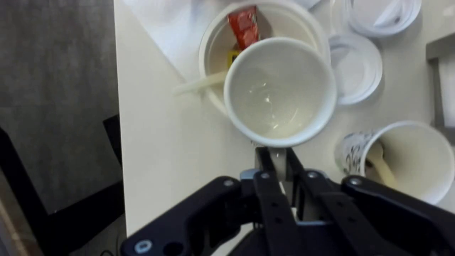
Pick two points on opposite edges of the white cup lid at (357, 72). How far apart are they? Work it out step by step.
Real span ~ 8.8 cm
Endpoints: (353, 34), (361, 100)
Span in pixels = sqrt((361 - 353)**2 + (100 - 34)**2) = 66 px
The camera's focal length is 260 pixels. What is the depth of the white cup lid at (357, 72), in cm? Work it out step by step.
Depth = focal length * real span / span in pixels = 260 * 8.8 / 66 = 34.7 cm
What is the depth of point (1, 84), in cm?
122.4
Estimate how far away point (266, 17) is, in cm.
33.2
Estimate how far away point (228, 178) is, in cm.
12.2
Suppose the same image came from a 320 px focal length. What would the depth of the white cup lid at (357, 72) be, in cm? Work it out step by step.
Depth = focal length * real span / span in pixels = 320 * 8.8 / 66 = 42.7 cm
